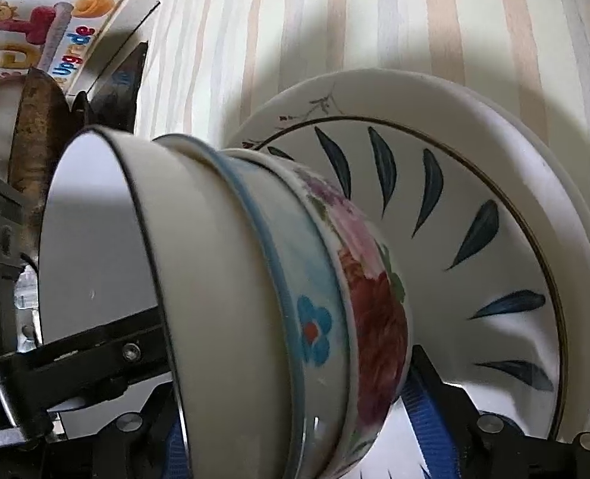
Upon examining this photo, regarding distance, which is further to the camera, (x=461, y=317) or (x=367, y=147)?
(x=367, y=147)

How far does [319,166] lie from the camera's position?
145 mm

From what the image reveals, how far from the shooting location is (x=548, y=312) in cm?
8.3

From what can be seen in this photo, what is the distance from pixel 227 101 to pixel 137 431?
239 millimetres

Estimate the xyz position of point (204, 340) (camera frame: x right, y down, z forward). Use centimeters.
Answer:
(-1.5, 1.6, 5.6)

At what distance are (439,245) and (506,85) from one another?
7.6 centimetres

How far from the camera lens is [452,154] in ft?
0.339

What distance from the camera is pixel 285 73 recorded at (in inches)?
8.42

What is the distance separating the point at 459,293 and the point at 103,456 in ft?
0.350

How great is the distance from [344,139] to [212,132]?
166mm

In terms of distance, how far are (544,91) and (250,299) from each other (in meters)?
0.132

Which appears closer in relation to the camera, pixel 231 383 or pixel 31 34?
pixel 231 383

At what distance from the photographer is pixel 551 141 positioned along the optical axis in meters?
0.110

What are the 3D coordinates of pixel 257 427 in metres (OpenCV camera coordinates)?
(-0.007, 0.035, 0.062)

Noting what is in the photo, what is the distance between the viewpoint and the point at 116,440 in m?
0.067

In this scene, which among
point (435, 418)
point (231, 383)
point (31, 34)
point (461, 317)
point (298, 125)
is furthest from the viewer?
point (31, 34)

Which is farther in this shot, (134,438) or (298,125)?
(298,125)

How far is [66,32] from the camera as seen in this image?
0.460 meters

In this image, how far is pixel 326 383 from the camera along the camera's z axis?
0.232ft

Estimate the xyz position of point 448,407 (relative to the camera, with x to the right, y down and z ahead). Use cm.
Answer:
(3.9, 4.3, 8.1)

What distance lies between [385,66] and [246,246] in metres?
0.137

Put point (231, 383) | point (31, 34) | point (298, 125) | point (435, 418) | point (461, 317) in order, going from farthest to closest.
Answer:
1. point (31, 34)
2. point (298, 125)
3. point (461, 317)
4. point (435, 418)
5. point (231, 383)

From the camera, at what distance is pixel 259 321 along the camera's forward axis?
0.215 feet
